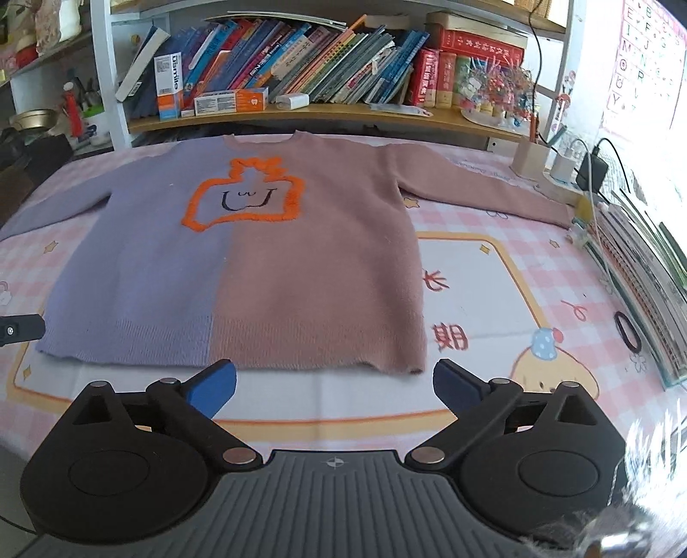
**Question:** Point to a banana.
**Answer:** not in frame

